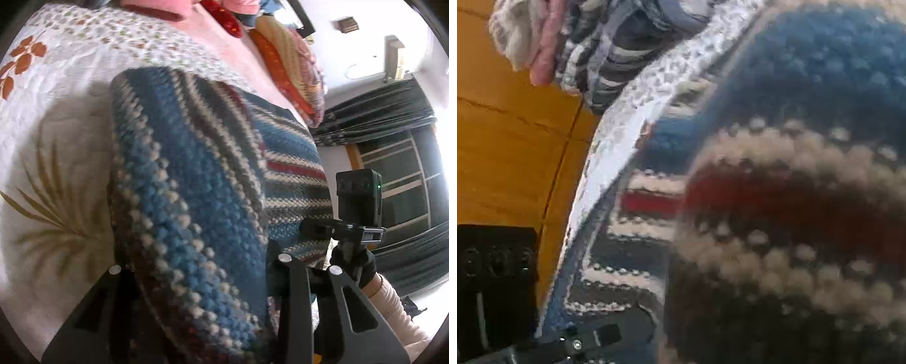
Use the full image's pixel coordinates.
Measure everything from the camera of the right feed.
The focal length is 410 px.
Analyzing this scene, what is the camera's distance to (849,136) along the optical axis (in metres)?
0.064

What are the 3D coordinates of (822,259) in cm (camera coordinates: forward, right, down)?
(6.1, 2.2, 1.2)

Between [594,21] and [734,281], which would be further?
[594,21]

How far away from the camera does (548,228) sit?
5.516ft

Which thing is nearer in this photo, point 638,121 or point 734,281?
point 734,281

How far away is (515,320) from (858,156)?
245 millimetres

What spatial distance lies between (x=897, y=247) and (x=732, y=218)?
29mm

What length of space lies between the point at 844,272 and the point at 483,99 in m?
1.821

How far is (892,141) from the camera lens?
6.3cm

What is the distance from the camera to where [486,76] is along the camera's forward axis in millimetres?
1596

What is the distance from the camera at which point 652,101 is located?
18.80 inches

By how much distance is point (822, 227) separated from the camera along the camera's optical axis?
0.203ft

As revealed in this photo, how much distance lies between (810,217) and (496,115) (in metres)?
1.797

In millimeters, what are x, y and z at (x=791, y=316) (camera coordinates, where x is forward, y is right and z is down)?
(60, 17, 21)

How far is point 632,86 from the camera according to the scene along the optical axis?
58.9 cm

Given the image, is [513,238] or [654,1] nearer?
[513,238]

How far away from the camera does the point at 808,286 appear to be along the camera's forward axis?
60mm
